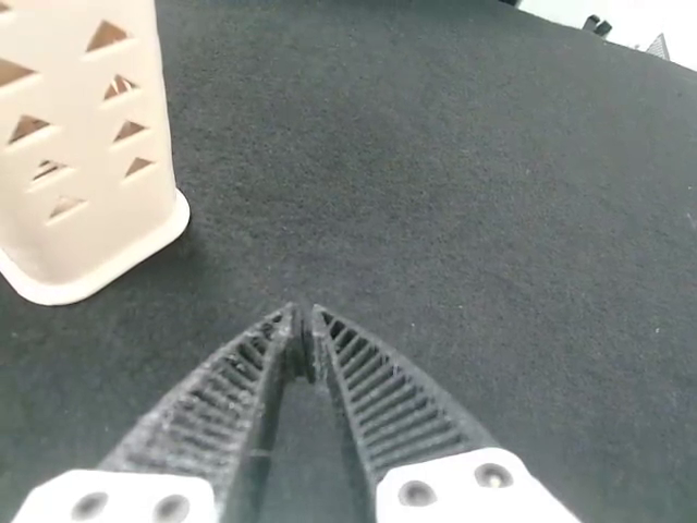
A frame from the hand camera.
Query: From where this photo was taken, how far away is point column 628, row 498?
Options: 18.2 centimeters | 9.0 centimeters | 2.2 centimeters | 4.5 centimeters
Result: 18.2 centimeters
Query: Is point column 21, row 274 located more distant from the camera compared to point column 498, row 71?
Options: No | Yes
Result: No
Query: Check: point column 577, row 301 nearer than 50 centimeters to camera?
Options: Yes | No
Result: Yes
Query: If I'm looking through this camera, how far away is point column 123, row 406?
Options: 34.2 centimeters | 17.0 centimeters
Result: 17.0 centimeters
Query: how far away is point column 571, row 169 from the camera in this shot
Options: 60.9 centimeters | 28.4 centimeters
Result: 28.4 centimeters
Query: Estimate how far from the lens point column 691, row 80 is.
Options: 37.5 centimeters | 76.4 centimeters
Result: 37.5 centimeters
